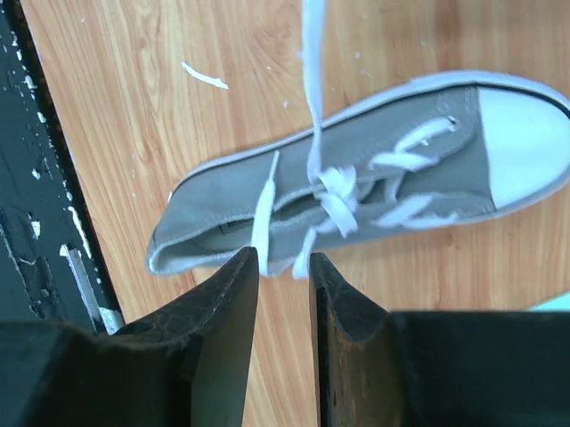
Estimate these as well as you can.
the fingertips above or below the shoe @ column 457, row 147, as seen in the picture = Below.
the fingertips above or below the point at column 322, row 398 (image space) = Above.
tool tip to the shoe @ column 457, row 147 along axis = 3.0 inches.
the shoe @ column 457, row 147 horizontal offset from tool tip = Right: 3.6 inches.
